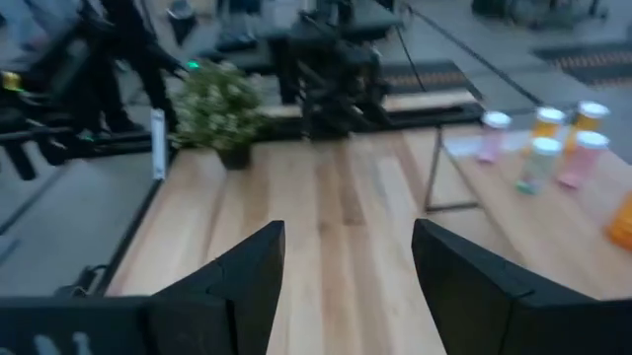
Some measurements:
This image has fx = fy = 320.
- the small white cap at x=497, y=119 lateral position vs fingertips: Right 201 millimeters.
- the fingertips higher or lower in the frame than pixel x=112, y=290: Higher.
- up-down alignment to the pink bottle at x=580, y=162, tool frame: Down 50 millimeters.
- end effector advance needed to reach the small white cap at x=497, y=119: 283 millimeters.
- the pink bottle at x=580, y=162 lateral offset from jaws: Right 278 millimeters.
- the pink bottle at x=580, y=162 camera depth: 349 millimeters.
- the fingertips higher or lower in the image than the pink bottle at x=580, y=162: Lower.
